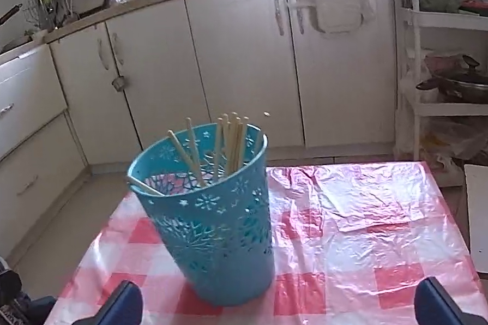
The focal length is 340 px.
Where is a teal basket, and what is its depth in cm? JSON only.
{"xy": [214, 229], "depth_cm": 27.0}
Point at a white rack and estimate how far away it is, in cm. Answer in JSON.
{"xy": [410, 18], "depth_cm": 82.7}
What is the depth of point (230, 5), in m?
1.055
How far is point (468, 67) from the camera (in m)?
0.948
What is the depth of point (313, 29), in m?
1.065
